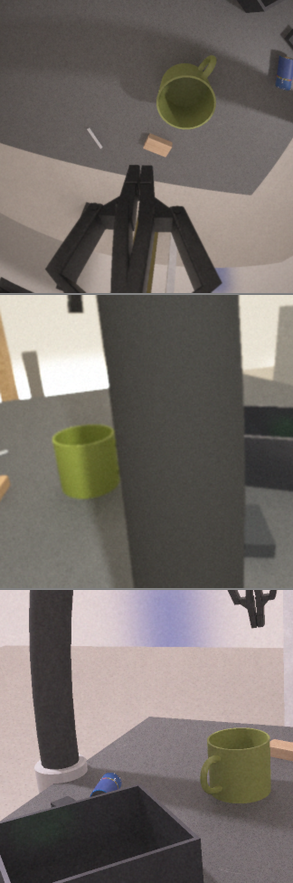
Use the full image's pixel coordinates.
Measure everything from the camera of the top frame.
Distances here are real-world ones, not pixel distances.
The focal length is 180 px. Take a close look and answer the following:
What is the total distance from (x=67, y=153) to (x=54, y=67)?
0.254m

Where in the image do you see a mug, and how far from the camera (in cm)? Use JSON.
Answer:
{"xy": [187, 94], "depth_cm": 33.1}

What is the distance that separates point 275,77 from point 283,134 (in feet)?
0.501

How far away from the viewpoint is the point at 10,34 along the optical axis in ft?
0.932

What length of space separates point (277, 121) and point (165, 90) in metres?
0.265

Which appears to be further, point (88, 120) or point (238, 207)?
point (238, 207)

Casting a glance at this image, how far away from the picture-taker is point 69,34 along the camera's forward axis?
0.286 m

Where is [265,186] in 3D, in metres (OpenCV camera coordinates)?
(1.234, 0.424, 1.558)

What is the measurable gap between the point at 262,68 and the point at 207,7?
0.152 meters

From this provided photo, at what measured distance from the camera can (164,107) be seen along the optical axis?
306 mm

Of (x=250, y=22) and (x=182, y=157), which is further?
(x=182, y=157)

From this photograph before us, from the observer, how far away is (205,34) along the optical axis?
0.256 metres

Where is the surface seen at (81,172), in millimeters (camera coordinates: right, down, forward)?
(-699, 279, 1823)

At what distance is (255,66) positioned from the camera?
270 mm

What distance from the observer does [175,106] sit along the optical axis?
34.3 cm

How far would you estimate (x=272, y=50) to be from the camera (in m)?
0.240

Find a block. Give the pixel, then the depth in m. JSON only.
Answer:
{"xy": [158, 145], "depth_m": 0.402}

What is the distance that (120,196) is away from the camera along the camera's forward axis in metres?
0.097

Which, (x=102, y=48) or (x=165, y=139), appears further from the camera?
(x=165, y=139)

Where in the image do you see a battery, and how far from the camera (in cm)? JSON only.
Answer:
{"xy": [284, 72], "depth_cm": 23.6}
